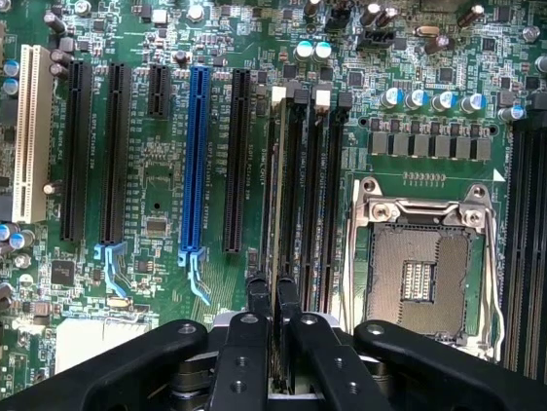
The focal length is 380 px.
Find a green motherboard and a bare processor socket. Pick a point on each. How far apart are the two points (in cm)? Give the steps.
Green motherboard: at (164, 188), depth ≈ 19.6 cm
Bare processor socket: at (420, 270), depth ≈ 19.2 cm
Difference across the image ≈ 13.6 cm
Depth difference = 19.6 - 19.2 = 0.4 cm
Total distance = √(difference across the image² + depth difference²) = √(13.6² + 0.4²) = 13.6 cm
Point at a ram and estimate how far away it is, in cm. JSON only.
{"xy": [272, 188], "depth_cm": 19.3}
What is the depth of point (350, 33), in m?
0.193
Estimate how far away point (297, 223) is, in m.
0.192
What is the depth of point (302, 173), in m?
0.193
